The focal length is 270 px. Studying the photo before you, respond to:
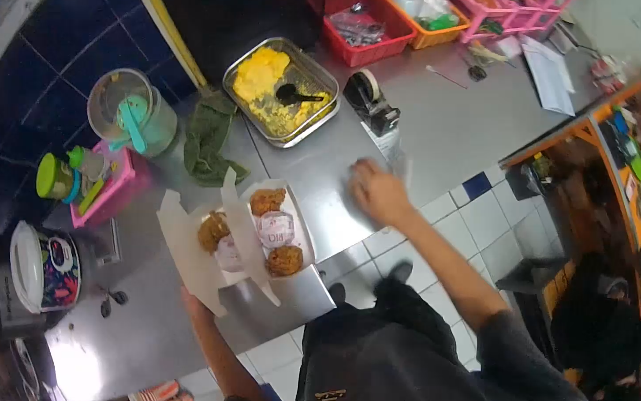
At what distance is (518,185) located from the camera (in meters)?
1.35

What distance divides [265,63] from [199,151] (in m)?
0.29

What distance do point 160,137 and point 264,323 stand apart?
561 millimetres

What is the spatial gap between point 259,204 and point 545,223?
180.5 cm

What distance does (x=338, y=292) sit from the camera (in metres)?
1.35

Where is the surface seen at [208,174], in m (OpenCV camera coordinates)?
(-0.266, -0.063, 0.602)

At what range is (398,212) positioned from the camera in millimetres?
452

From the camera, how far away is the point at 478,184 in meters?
1.45

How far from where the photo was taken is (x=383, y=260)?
136.9cm

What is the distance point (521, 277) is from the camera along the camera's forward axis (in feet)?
4.29

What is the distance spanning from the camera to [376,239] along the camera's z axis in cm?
145.1

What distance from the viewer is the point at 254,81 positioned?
0.66 metres

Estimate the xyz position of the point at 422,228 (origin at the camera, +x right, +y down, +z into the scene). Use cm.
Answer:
(17.1, 4.6, 43.3)

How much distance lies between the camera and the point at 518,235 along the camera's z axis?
1333 mm

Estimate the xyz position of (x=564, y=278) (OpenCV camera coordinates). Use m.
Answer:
(1.197, 0.384, 0.899)
